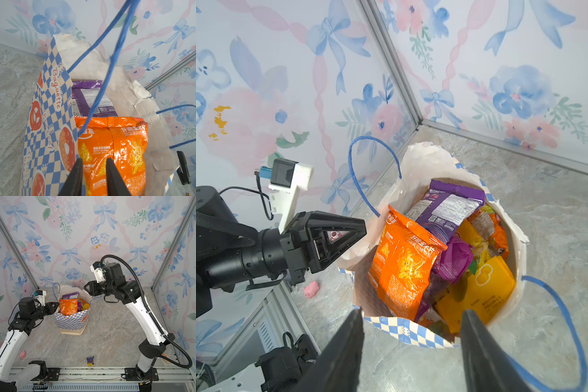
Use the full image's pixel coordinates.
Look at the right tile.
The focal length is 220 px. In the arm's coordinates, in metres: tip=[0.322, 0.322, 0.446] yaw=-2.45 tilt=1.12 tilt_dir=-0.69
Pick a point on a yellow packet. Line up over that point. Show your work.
Yellow packet: at (482, 291)
Going straight down, the gripper lands at: (491, 352)
Offset right in the image: about 0.012 m (as if seen from straight overhead; perspective puts the point's pixel left of the landing spot)
Offset up in the image: about 0.071 m
Image right, in the arm's axes = (cos(yaw), sin(yaw)) = (cos(-2.45), sin(-2.45)) = (-0.770, -0.638)
Image up, in the arm's axes = (-sin(yaw), cos(yaw)) = (0.638, -0.770)
Move = offset right * image right + offset up * image up = 0.012 * (-0.770, -0.638) + 0.071 * (0.638, -0.770) = (0.036, -0.062) m
Target = tip + move = (0.322, 0.322) + (0.036, -0.062) = (0.358, 0.260) m
Distance to move = sqrt(0.036^2 + (-0.062)^2) = 0.072 m
Lined up before the move (within 0.02 m)? 0.072 >= 0.02, so no
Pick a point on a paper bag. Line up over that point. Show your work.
Paper bag: at (406, 330)
Going straight down, the gripper lands at: (491, 352)
Offset right in the image: about -0.080 m
Offset up in the image: about 0.017 m
Image right, in the arm's axes = (cos(yaw), sin(yaw)) = (cos(-2.45), sin(-2.45)) = (-0.770, -0.638)
Image up, in the arm's axes = (-sin(yaw), cos(yaw)) = (0.638, -0.770)
Move = offset right * image right + offset up * image up = -0.080 * (-0.770, -0.638) + 0.017 * (0.638, -0.770) = (0.072, 0.038) m
Target = tip + move = (0.322, 0.322) + (0.072, 0.038) = (0.394, 0.360) m
Distance to move = sqrt(0.072^2 + 0.038^2) = 0.081 m
Lined up before the move (within 0.02 m)? 0.081 >= 0.02, so no
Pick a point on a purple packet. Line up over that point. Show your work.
Purple packet: at (449, 203)
Going straight down, the gripper lands at: (491, 352)
Offset right in the image: about -0.013 m
Offset up in the image: about 0.196 m
Image right, in the arm's axes = (cos(yaw), sin(yaw)) = (cos(-2.45), sin(-2.45)) = (-0.770, -0.638)
Image up, in the arm's axes = (-sin(yaw), cos(yaw)) = (0.638, -0.770)
Move = offset right * image right + offset up * image up = -0.013 * (-0.770, -0.638) + 0.196 * (0.638, -0.770) = (0.135, -0.143) m
Target = tip + move = (0.322, 0.322) + (0.135, -0.143) = (0.457, 0.179) m
Distance to move = sqrt(0.135^2 + (-0.143)^2) = 0.197 m
Lined up before the move (within 0.02 m)? 0.197 >= 0.02, so no
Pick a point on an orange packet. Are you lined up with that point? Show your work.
Orange packet: at (403, 271)
Going straight down, the gripper lands at: (491, 352)
Offset right in the image: about -0.084 m
Offset up in the image: about 0.085 m
Image right, in the arm's axes = (cos(yaw), sin(yaw)) = (cos(-2.45), sin(-2.45)) = (-0.770, -0.638)
Image up, in the arm's axes = (-sin(yaw), cos(yaw)) = (0.638, -0.770)
Move = offset right * image right + offset up * image up = -0.084 * (-0.770, -0.638) + 0.085 * (0.638, -0.770) = (0.119, -0.012) m
Target = tip + move = (0.322, 0.322) + (0.119, -0.012) = (0.441, 0.310) m
Distance to move = sqrt(0.119^2 + (-0.012)^2) = 0.120 m
Lined up (within 0.02 m)? 0.120 >= 0.02, so no
